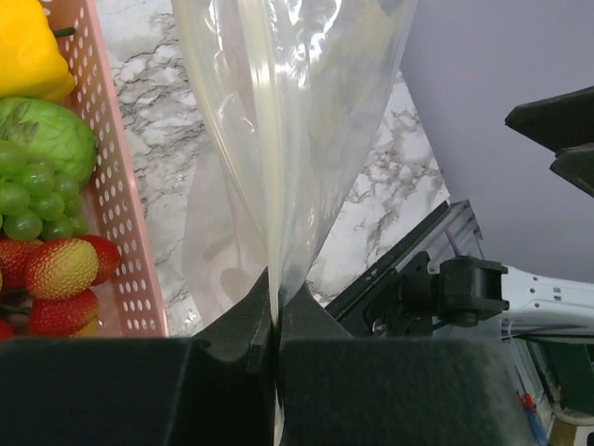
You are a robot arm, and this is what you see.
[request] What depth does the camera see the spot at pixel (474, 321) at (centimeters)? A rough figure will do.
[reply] 46
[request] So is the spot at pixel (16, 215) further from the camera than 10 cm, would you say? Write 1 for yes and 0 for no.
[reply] 1
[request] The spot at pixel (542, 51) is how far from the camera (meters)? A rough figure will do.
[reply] 0.59
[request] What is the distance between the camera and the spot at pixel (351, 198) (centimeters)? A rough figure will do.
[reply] 55
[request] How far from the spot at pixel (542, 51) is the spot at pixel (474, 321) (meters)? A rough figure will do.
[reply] 0.46
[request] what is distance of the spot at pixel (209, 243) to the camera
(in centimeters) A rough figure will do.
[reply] 39
